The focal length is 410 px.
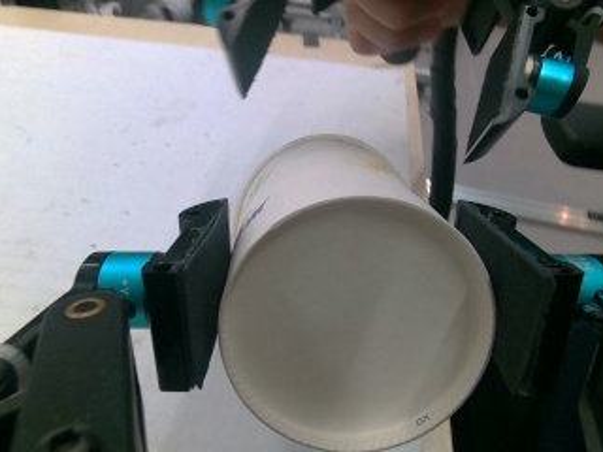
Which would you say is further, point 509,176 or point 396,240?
point 509,176

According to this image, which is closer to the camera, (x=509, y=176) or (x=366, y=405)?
(x=366, y=405)

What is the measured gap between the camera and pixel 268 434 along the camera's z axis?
0.18 metres

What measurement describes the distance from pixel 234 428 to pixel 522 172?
134.1 cm

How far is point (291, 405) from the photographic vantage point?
82 millimetres

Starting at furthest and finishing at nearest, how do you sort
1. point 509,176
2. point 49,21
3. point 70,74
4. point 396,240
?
point 509,176 > point 49,21 > point 70,74 > point 396,240

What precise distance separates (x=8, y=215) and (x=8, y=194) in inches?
0.87

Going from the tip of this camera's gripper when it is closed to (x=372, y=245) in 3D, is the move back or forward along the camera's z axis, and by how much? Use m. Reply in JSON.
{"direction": "back", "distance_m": 0.040}

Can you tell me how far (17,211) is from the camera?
0.891ft

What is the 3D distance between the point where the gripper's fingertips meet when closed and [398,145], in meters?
0.26

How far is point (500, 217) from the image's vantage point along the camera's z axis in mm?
94

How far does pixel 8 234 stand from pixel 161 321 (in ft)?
0.79

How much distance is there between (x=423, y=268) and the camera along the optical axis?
74 millimetres

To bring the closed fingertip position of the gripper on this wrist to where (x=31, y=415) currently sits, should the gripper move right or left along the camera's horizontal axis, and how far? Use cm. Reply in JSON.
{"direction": "left", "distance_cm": 4.2}

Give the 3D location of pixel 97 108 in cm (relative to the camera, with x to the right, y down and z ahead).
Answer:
(-18.3, -10.6, 36.7)

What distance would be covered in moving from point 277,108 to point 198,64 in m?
0.12

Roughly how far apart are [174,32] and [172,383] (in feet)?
1.73

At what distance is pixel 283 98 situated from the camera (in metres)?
0.39

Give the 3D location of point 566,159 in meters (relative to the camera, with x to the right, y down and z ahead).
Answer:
(0.213, -0.054, 0.324)

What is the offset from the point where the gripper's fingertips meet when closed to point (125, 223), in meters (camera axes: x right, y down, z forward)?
(-0.126, -0.009, 0.155)

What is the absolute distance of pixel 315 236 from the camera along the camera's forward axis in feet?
0.24

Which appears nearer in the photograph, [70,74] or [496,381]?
[496,381]

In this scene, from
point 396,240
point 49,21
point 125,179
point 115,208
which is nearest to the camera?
point 396,240

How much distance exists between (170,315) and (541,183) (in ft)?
4.60

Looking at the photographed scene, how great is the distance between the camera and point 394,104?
1.305 feet

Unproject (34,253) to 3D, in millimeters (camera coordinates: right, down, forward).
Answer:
(-161, 17, 248)

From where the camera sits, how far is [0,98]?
1.218ft
